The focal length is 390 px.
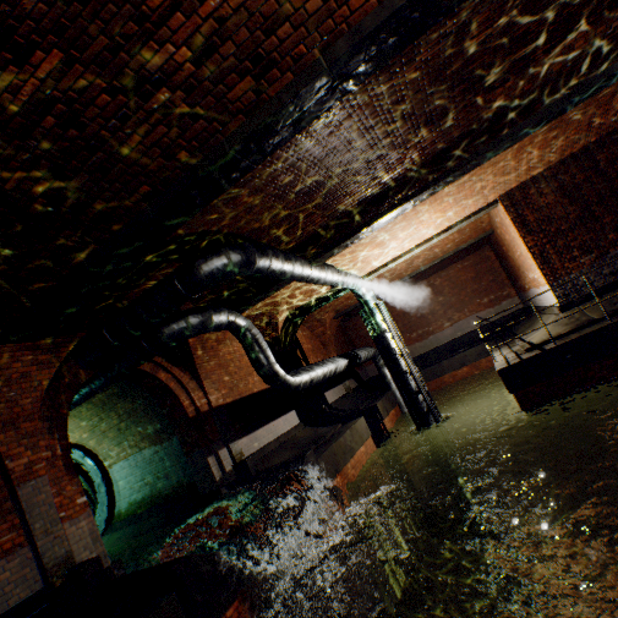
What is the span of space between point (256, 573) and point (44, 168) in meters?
6.43

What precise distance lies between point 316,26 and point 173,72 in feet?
4.36

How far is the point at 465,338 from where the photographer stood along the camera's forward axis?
2164 cm

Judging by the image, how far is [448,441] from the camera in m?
12.6

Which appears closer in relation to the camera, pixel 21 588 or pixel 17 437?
pixel 21 588

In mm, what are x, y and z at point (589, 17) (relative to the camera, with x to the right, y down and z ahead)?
(4099, -4227, 5999)

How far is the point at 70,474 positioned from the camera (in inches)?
273

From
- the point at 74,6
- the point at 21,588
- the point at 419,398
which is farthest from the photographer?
the point at 419,398

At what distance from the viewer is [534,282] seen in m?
13.6

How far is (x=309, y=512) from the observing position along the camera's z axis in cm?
838

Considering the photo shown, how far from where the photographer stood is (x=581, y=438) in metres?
9.38

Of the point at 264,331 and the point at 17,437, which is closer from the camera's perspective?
the point at 17,437

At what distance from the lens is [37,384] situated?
6646mm

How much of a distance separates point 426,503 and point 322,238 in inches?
458

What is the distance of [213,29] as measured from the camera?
3.38m

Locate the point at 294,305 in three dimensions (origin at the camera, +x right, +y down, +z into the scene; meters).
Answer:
(-0.52, -0.08, 14.24)

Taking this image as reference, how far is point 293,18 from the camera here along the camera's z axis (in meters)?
3.52

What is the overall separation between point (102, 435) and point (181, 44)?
11926mm

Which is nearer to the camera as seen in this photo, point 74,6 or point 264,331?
point 74,6

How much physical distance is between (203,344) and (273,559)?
5.62 meters

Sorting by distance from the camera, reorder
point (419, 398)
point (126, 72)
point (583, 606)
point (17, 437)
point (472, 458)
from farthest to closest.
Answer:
1. point (472, 458)
2. point (419, 398)
3. point (583, 606)
4. point (17, 437)
5. point (126, 72)

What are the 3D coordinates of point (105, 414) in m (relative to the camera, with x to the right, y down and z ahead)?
(-6.13, 3.22, 11.67)

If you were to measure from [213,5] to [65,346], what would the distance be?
6.06 meters
